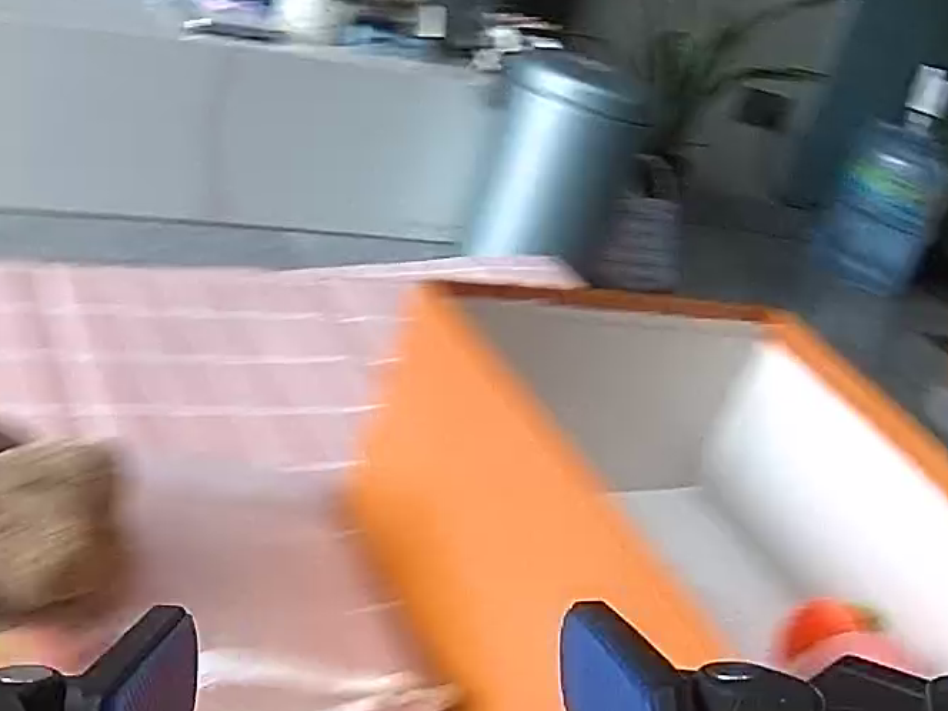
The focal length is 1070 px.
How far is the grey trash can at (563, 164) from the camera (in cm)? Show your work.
Physical size ≈ 22.3 cm
Edges: (493, 146), (625, 181)
Size in the image = √((625 - 493)² + (181 - 146)²) = 137 px
Depth = focal length × physical size / size in the image = 1070 × 22.3 / 137 = 174.2 cm
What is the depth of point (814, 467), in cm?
49.3
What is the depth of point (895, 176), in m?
2.368
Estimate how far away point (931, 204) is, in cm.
237.0
